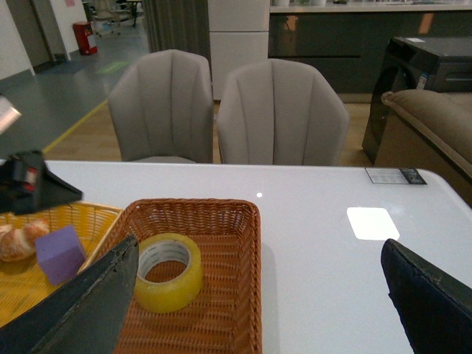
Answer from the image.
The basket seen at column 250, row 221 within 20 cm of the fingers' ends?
nope
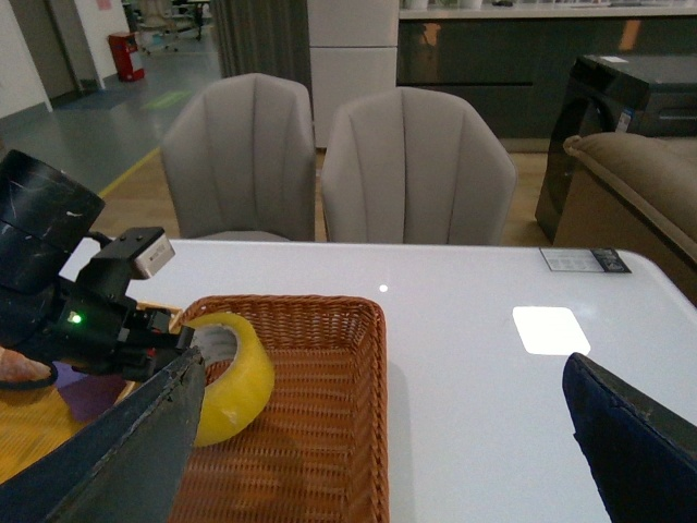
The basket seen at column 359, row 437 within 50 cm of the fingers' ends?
yep
